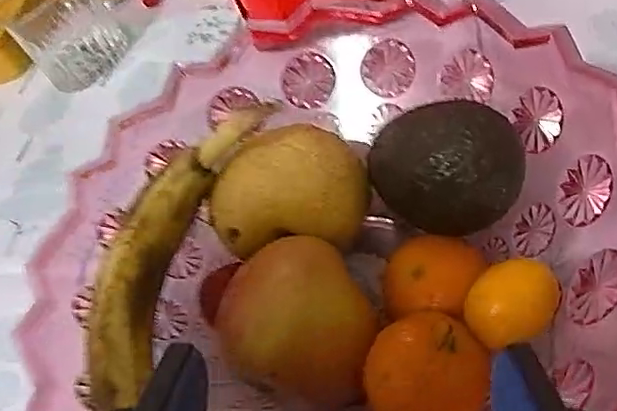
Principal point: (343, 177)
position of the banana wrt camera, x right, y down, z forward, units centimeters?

(-8.8, 3.5, 24.5)

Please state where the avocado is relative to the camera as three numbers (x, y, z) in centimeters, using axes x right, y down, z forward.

(3.8, -1.0, 23.3)

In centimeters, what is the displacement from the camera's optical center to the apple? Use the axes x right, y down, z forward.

(-1.8, 4.3, 20.8)

